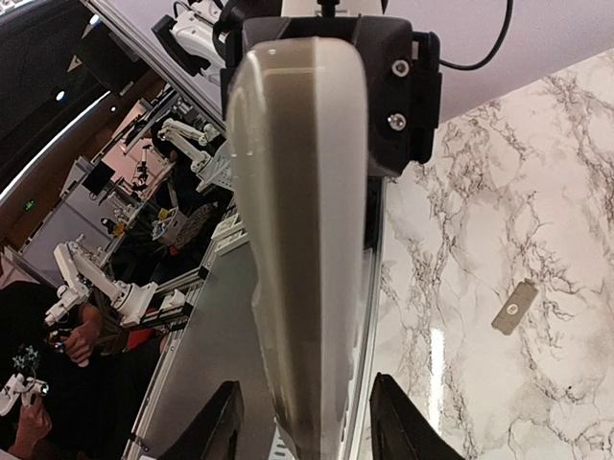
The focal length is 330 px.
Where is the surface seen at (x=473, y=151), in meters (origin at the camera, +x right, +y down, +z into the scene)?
(0.266, -0.116, 0.450)

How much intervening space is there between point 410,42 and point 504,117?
1.488 feet

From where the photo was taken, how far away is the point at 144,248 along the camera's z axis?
3.05m

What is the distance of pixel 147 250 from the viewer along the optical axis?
3.06 m

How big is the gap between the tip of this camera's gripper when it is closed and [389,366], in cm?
27.6

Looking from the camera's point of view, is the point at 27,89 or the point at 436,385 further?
the point at 27,89

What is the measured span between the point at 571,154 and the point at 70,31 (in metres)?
4.67

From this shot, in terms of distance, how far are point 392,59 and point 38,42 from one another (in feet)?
14.42

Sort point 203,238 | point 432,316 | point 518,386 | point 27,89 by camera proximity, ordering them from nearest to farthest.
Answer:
point 518,386 → point 432,316 → point 203,238 → point 27,89

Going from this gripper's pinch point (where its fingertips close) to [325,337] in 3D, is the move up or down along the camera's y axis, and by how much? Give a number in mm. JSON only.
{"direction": "up", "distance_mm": 32}

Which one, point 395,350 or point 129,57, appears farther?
point 129,57

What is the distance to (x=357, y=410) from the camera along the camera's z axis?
1.049ft

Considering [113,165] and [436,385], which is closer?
[436,385]

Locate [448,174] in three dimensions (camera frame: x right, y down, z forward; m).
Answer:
(0.223, -0.079, 0.459)

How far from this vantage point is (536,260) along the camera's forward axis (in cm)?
28.3

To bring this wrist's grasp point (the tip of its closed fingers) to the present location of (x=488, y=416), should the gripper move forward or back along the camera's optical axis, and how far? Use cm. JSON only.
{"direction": "forward", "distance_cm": 13.1}

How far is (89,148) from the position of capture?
3.86m

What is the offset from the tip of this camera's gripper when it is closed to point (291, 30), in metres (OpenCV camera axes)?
(-0.006, -0.127, 0.018)

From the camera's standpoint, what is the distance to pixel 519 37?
1.454 feet

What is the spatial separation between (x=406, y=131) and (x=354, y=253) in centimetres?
9.4

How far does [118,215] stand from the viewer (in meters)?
2.98

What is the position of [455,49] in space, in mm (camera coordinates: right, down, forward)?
(283, -325, 497)

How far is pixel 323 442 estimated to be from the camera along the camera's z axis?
3.06 inches

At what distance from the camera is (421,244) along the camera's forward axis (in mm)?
415

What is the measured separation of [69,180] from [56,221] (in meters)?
0.50

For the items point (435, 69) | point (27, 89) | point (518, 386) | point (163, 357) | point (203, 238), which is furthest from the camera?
point (27, 89)

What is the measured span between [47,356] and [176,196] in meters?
2.76
